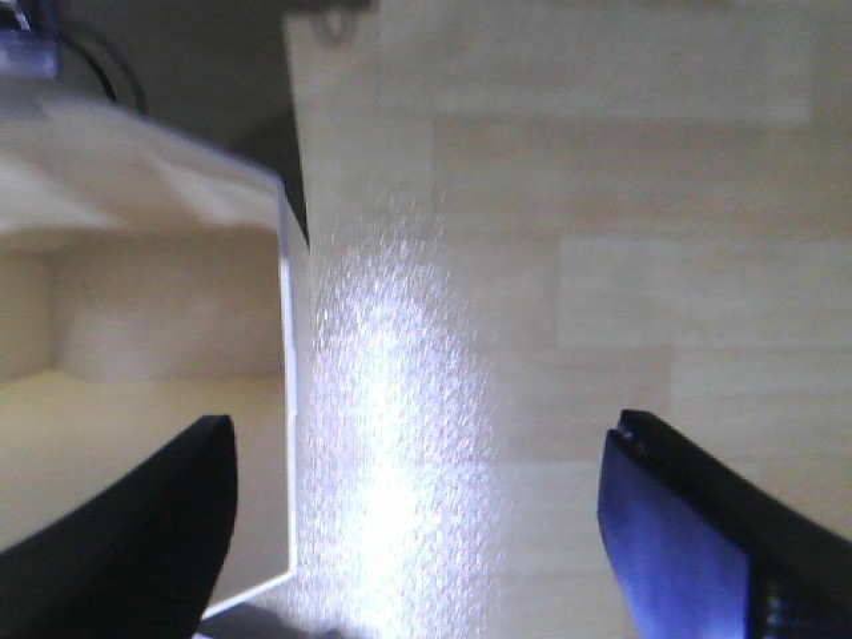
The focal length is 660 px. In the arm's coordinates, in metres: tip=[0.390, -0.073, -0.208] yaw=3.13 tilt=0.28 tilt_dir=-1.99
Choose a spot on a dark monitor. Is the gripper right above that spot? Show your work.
Dark monitor: pixel (714, 559)
Going straight down, the gripper lands at: (355, 260)
Offset right in the picture: about 0.029 m
Offset up in the picture: about 0.003 m
Picture right, in the arm's axes = (cos(yaw), sin(yaw)) = (cos(3.13), sin(3.13)) = (-1.000, 0.012)
Picture up, in the arm's axes = (-sin(yaw), cos(yaw)) = (-0.012, -1.000)
Move = offset right * picture right + offset up * picture up = 0.029 * (-1.000, 0.012) + 0.003 * (-0.012, -1.000) = (-0.029, -0.003) m
Target = tip + move = (0.390, -0.073) + (-0.029, -0.003) = (0.361, -0.076) m
Length of the move = sqrt((-0.029)^2 + (-0.003)^2) = 0.029 m
Lined up (within 0.02 m)? 0.029 >= 0.02, so no
